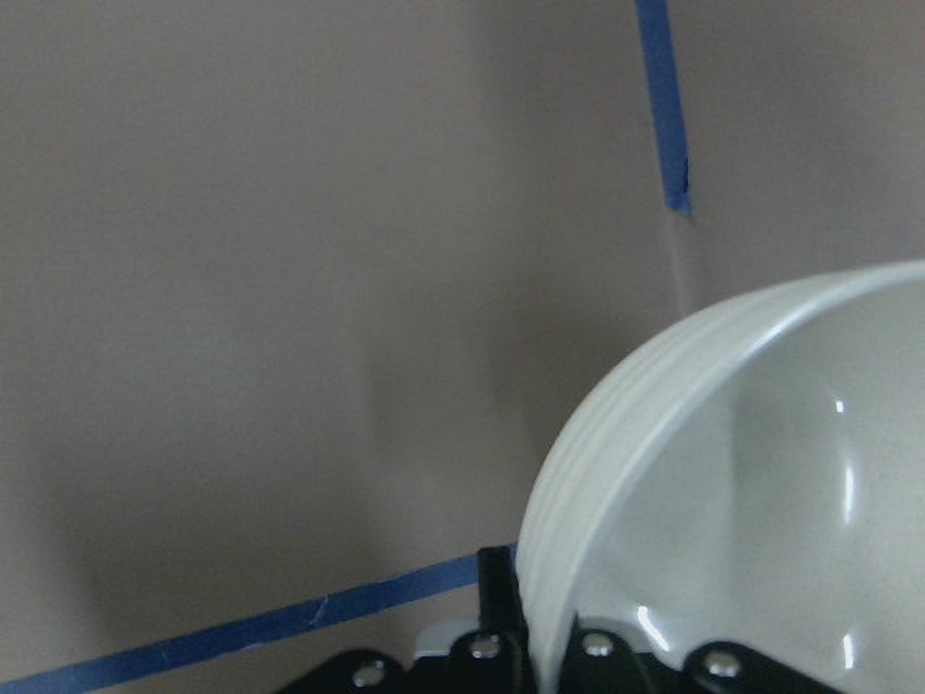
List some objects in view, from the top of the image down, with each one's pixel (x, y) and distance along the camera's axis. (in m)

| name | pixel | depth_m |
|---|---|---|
| blue tape strip | [658, 44] | 0.207 |
| blue tape strip | [334, 609] | 0.221 |

